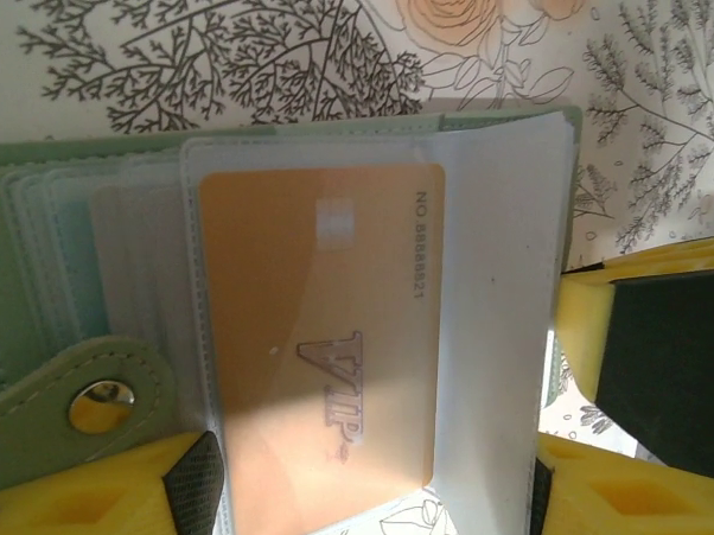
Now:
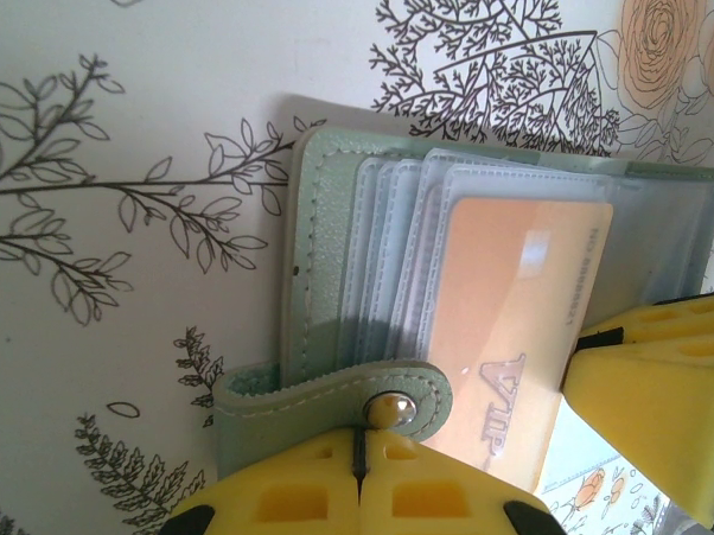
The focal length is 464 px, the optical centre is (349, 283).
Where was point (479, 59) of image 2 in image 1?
[184, 24]
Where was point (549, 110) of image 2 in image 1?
[310, 65]
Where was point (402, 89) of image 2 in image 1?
[81, 71]
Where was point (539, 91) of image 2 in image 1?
[286, 47]
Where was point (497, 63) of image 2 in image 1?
[212, 24]
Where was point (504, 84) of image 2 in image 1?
[231, 46]
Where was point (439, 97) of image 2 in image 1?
[138, 73]
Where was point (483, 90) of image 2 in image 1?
[201, 56]
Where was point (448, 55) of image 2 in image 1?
[136, 24]
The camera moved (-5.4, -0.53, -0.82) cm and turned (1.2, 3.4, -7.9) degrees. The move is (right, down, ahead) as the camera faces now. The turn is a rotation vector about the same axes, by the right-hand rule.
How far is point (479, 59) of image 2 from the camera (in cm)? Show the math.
Same point in image 1: (184, 24)
Lens distortion: small
Without the rotation = (184, 24) rotated by (-1.2, -3.4, 7.9) degrees = (192, 9)
Disparity in x = 192 - 479 = -287 px
Pixels from centre = 192 - 349 = -157 px
Depth = (focal length × move right - pixels from centre × move ahead) / disparity = (464 × (-5.4) - (-157) × (-0.82)) / (-287) = (-2505.6 - 128.74) / (-287) = -2634.34 / (-287) = 9.2 cm
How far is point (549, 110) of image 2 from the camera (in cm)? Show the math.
Same point in image 1: (310, 65)
Lens distortion: small
Without the rotation = (310, 65) rotated by (-1.2, -3.4, 7.9) degrees = (312, 71)
Disparity in x = 312 - 549 = -237 px
Pixels from centre = 312 - 349 = -37 px
Depth = (focal length × move right - pixels from centre × move ahead) / disparity = (464 × (-5.4) - (-37) × (-0.82)) / (-237) = (-2505.6 - 30.34) / (-237) = -2535.94 / (-237) = 10.7 cm
